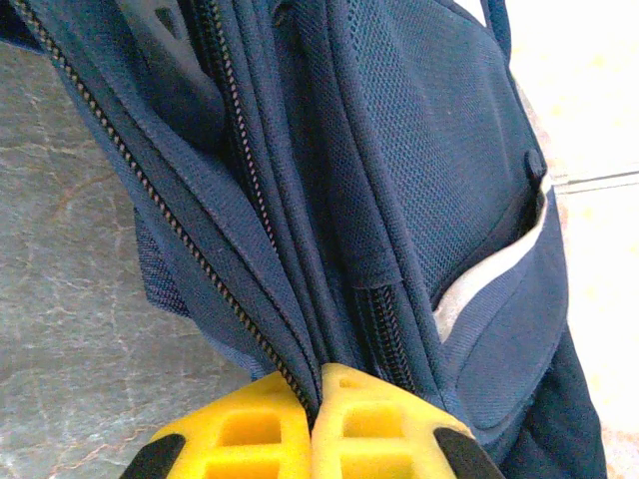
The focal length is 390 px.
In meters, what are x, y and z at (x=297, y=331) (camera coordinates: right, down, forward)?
(-0.003, 0.017, 0.075)

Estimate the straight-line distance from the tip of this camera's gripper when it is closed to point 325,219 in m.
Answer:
0.040

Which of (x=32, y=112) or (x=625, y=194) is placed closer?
(x=32, y=112)

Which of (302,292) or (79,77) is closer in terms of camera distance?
(79,77)

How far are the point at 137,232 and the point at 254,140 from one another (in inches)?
3.14

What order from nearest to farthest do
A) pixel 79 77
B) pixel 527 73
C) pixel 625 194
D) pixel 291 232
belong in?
pixel 79 77
pixel 291 232
pixel 527 73
pixel 625 194

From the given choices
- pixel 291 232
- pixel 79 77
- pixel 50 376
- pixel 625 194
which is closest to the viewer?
pixel 79 77

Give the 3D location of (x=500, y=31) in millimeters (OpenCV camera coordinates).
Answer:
(142, -159, 297)

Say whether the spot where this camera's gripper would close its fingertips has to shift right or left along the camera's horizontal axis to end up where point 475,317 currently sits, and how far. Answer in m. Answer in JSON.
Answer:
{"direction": "right", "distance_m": 0.054}

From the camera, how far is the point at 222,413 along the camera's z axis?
69 mm

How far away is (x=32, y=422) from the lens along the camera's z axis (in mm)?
121

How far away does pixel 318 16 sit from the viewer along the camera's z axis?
3.51 inches

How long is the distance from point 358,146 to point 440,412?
0.058m

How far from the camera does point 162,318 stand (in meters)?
0.153

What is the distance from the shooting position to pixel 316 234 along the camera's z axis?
97mm

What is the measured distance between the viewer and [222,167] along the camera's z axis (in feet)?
0.263

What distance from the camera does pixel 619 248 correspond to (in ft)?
2.120

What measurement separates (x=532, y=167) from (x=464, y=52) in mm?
97

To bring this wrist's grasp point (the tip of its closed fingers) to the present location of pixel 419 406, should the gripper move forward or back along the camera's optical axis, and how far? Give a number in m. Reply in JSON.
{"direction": "back", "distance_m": 0.024}

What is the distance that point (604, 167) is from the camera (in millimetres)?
677

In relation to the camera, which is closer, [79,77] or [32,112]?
[79,77]

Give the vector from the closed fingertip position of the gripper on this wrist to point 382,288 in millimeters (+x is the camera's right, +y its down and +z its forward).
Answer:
(15, -23, 2)

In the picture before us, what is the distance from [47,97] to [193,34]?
0.281ft

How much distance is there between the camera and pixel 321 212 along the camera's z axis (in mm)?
98

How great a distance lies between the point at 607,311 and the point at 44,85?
2.532 feet

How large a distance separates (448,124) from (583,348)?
0.660 m

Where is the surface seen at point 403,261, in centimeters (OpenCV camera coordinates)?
(2.1, 0.5, 9.4)
